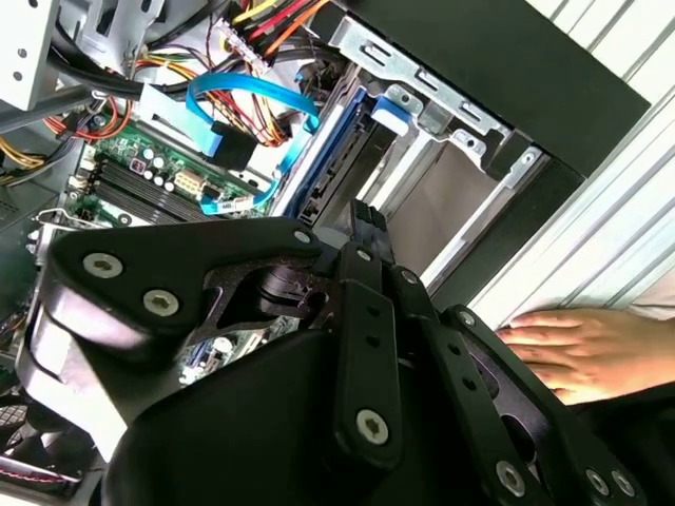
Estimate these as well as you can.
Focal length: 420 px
From the viewpoint of this photo, the surface at (x=236, y=220) is 10.6 cm away.
From the viewpoint of this photo, the surface at (x=113, y=407) is 6.5 cm away.
From the viewpoint of this photo, the surface at (x=486, y=234) is 19.0 cm away.
From the viewpoint of this photo, the surface at (x=315, y=30) is 15.5 cm away.
